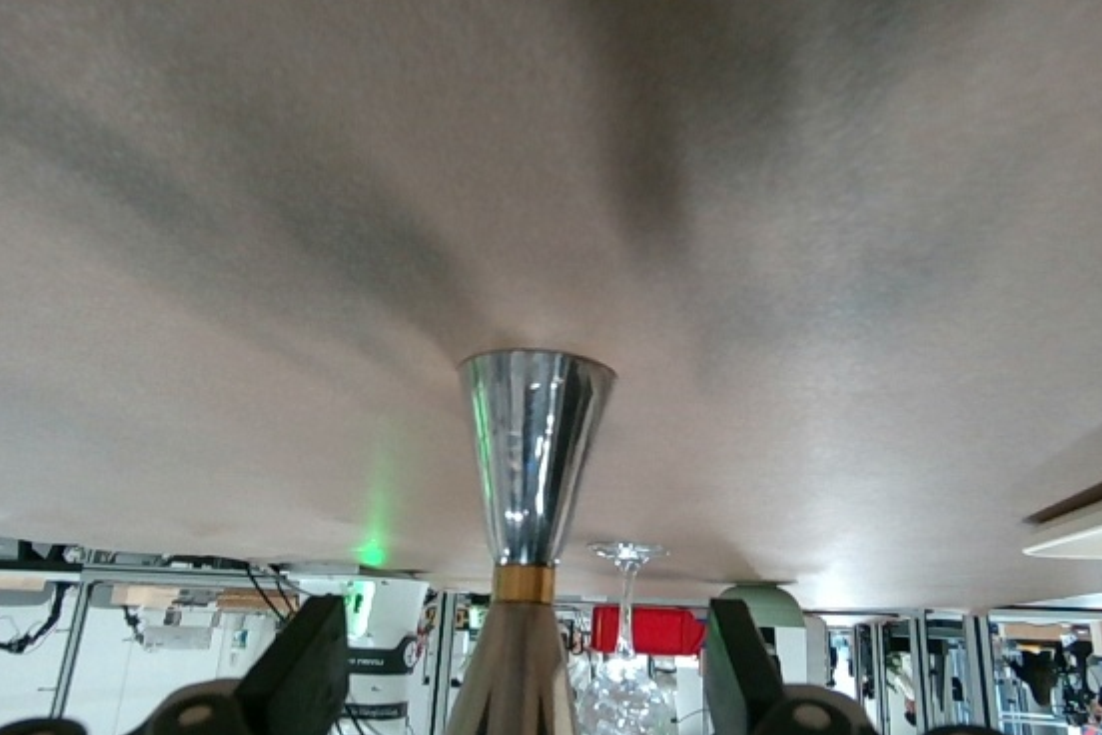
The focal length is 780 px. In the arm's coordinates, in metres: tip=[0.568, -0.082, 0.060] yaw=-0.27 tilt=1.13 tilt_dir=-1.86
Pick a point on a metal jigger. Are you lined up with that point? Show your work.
Metal jigger: pixel (534, 454)
Spot straight below the gripper: (524, 656)
Offset right in the picture ≈ -0.001 m
Offset up in the picture ≈ -0.005 m, after correcting for the viewing angle (in raw pixels, the point is above the landing spot)
Picture right, in the arm's axes = (cos(yaw), sin(yaw)) = (cos(-0.27), sin(-0.27)) = (0.964, -0.267)
Picture up, in the arm's axes = (-sin(yaw), cos(yaw)) = (0.267, 0.964)
Move = offset right · picture right + offset up · picture up = -0.001 · (0.964, -0.267) + (-0.005) · (0.267, 0.964) = (-0.002, -0.005) m
Goal = tip + move = (0.568, -0.082) + (-0.002, -0.005) = (0.566, -0.087) m
Distance to move = √((-0.002)² + (-0.005)²) = 0.005 m
Lined up (within 0.02 m)? 0.005 < 0.02, so yes
